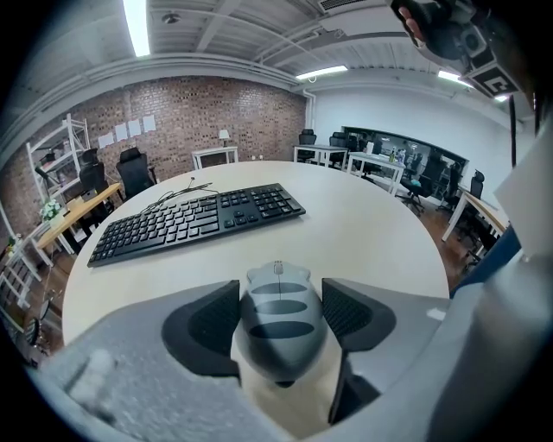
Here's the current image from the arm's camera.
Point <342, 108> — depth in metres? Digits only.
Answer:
2.94
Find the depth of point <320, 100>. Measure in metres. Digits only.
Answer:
3.21
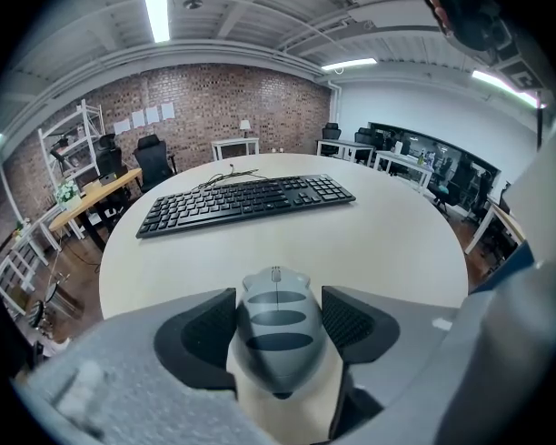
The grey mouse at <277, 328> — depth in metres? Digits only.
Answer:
0.07
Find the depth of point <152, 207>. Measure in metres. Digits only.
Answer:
0.23
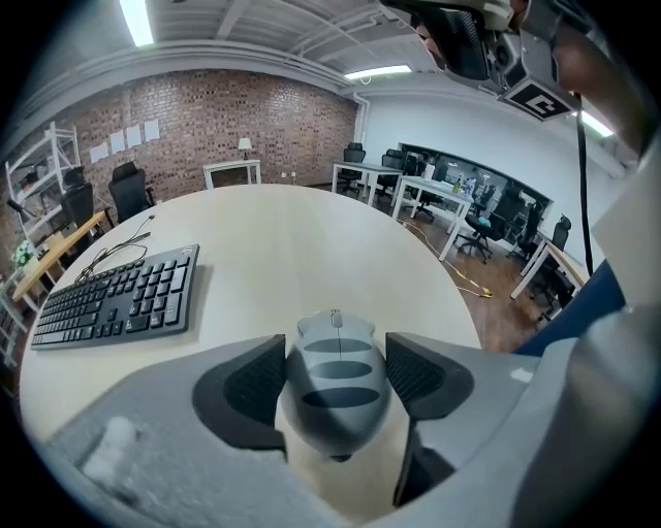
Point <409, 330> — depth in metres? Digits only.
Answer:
0.14
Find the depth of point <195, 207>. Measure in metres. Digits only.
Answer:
0.37
